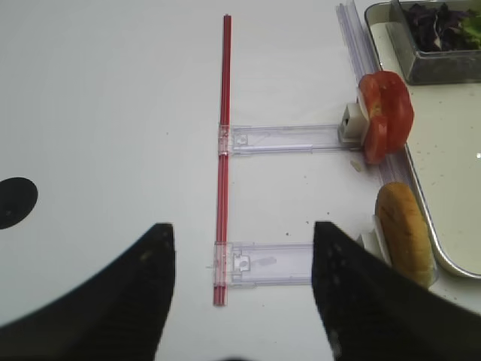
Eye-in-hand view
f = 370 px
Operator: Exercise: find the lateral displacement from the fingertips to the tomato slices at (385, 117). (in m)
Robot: right: 0.135
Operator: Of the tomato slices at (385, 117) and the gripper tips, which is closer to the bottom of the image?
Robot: the gripper tips
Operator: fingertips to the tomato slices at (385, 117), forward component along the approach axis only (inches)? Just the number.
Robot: 9.1
